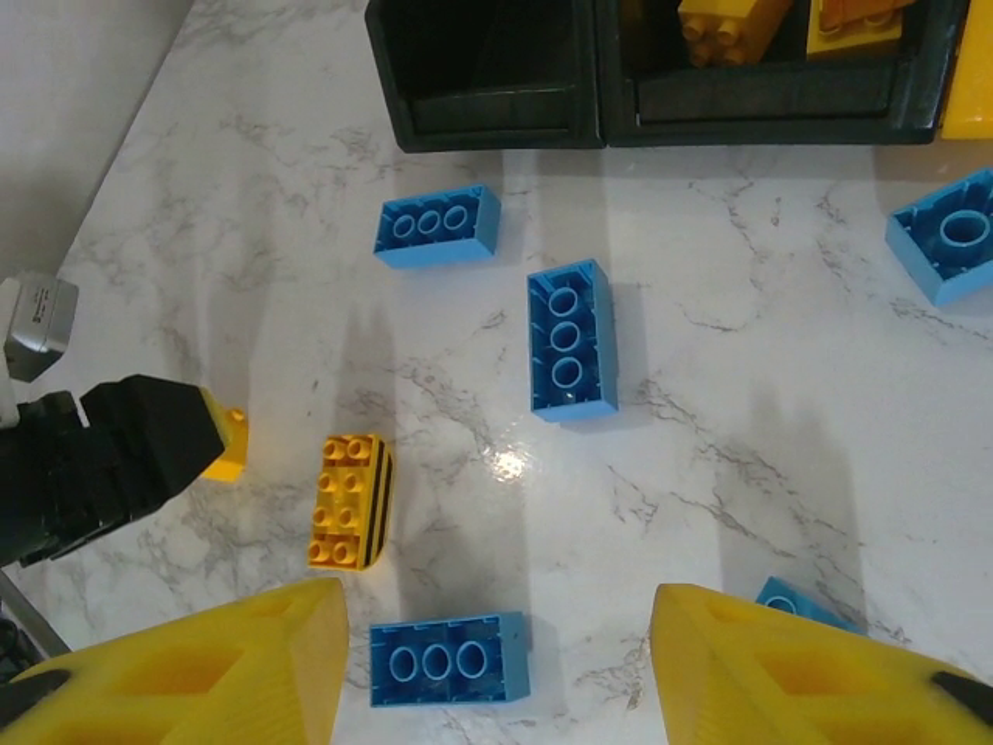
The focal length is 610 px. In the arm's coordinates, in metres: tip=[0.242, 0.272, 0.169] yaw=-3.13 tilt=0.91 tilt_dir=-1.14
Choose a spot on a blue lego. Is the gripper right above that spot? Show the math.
Blue lego: pixel (939, 236)
Where the gripper would land: (701, 618)
Offset right in the image: about 0.096 m
Offset up in the image: about 0.120 m
Image right, in the arm's axes = (cos(yaw), sin(yaw)) = (cos(-3.13), sin(-3.13)) = (-1.000, -0.012)
Image up, in the arm's axes = (-sin(yaw), cos(yaw)) = (0.012, -1.000)
Move = offset right * image right + offset up * image up = 0.096 * (-1.000, -0.012) + 0.120 * (0.012, -1.000) = (-0.095, -0.121) m
Goal = tip + move = (0.242, 0.272) + (-0.095, -0.121) = (0.147, 0.151) m
Distance to move = sqrt((-0.095)^2 + (-0.121)^2) = 0.154 m
Lined up (within 0.02 m)? 0.154 >= 0.02, so no
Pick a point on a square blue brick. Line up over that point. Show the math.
Square blue brick: pixel (439, 228)
Where the gripper would land: (701, 618)
Offset right in the image: about -0.102 m
Offset up in the image: about 0.184 m
Image right, in the arm's axes = (cos(yaw), sin(yaw)) = (cos(-3.13), sin(-3.13)) = (-1.000, -0.012)
Image up, in the arm's axes = (-sin(yaw), cos(yaw)) = (0.012, -1.000)
Move = offset right * image right + offset up * image up = -0.102 * (-1.000, -0.012) + 0.184 * (0.012, -1.000) = (0.104, -0.183) m
Goal = tip + move = (0.242, 0.272) + (0.104, -0.183) = (0.346, 0.089) m
Distance to move = sqrt(0.104^2 + (-0.183)^2) = 0.210 m
Lined up to begin with (within 0.02 m)? 0.210 >= 0.02, so no
